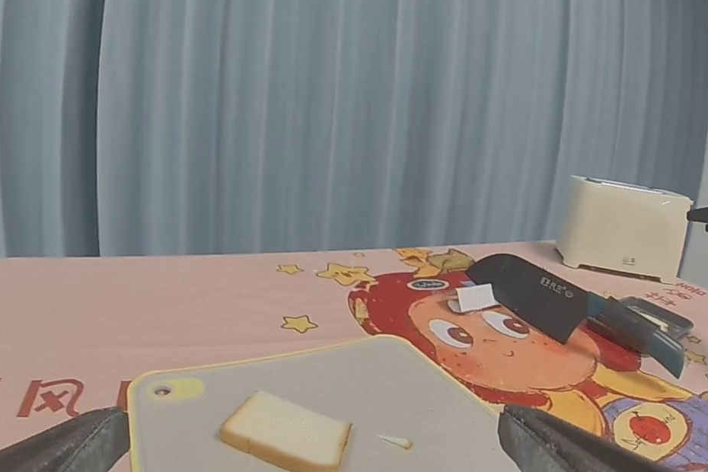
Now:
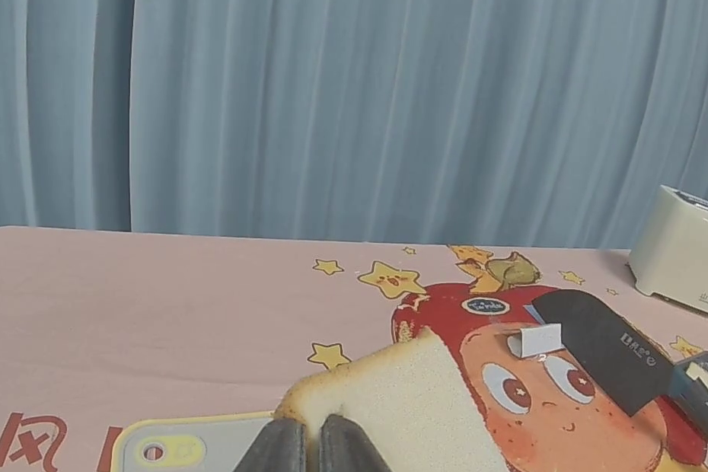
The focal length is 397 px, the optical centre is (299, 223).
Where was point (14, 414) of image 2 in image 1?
[34, 381]
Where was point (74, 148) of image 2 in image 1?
[44, 202]
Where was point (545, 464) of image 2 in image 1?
[491, 377]
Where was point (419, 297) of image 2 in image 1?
[370, 283]
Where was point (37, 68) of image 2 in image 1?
[7, 128]
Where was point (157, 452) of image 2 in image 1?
[165, 390]
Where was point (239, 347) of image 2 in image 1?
[222, 323]
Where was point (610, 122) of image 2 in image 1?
[531, 139]
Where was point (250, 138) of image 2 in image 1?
[207, 185]
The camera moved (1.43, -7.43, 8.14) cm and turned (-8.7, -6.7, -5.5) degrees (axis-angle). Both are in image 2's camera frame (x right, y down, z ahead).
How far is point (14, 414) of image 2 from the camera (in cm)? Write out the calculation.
In image 1: (34, 381)
Lens distortion: too large to triangulate
Depth ≈ 23.1 cm
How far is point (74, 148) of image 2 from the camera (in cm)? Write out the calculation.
In image 1: (44, 202)
Lens distortion: too large to triangulate
Depth ≈ 89.5 cm
